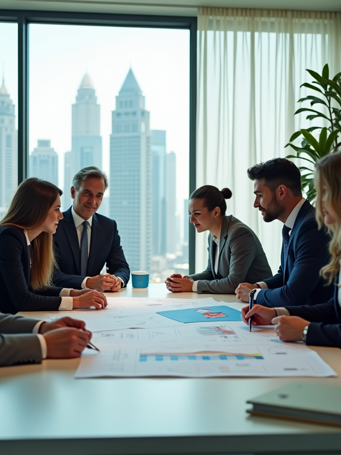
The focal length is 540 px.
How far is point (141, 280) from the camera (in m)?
3.211
